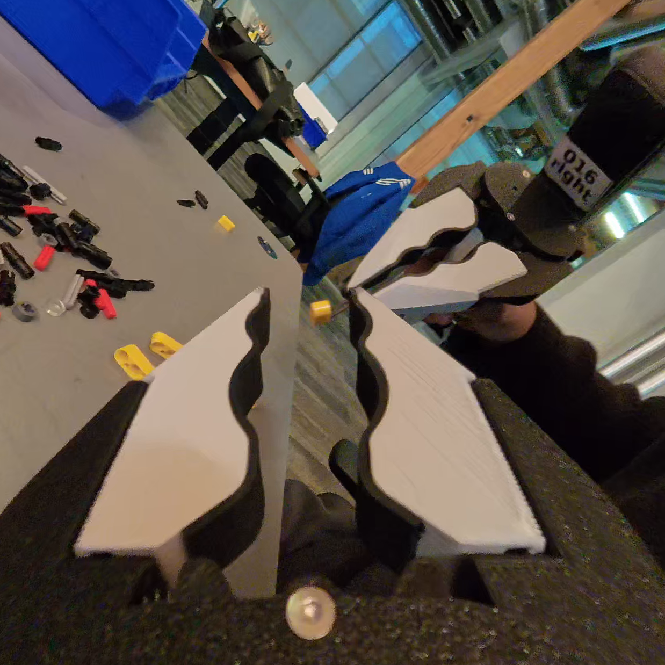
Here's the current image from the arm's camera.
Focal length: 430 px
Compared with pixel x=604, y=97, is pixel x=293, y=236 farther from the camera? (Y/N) Y.
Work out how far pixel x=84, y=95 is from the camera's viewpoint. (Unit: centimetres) 35.4 cm.
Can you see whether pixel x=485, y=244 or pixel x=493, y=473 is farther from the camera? Pixel x=485, y=244.
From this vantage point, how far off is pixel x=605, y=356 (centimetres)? 299.0 cm.
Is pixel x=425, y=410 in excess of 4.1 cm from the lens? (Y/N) Y.
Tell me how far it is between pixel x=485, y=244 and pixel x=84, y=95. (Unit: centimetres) 34.5 cm.
